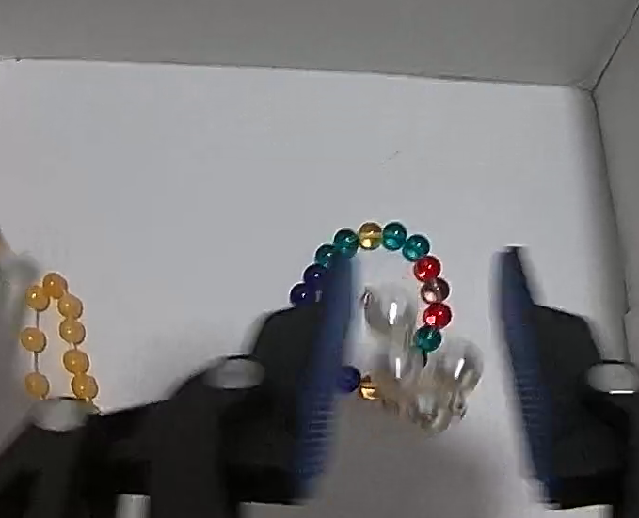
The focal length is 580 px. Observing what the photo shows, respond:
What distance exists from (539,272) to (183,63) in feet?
0.624

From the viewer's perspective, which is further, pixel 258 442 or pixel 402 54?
pixel 402 54

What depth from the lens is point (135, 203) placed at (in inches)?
9.64

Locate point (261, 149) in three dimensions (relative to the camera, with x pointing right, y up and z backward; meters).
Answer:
(-0.026, 0.047, -0.250)

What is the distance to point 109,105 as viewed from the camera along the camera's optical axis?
26.1cm

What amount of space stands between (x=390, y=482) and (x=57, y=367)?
5.35 inches

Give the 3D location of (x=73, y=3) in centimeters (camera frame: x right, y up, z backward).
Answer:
(-11.7, 10.7, -22.9)

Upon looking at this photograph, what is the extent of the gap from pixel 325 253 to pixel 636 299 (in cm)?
12.5

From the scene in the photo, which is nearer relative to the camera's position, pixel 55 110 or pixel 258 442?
pixel 258 442

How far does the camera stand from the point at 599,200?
23.3 cm

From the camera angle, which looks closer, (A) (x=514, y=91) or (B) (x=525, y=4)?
(B) (x=525, y=4)

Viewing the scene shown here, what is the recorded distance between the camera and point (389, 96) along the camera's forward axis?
25.5cm

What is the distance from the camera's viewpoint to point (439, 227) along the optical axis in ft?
0.769

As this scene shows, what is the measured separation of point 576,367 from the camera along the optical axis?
0.268 ft

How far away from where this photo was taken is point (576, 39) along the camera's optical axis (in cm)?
21.9

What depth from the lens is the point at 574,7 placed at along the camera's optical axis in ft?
0.661

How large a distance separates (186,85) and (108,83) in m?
0.042

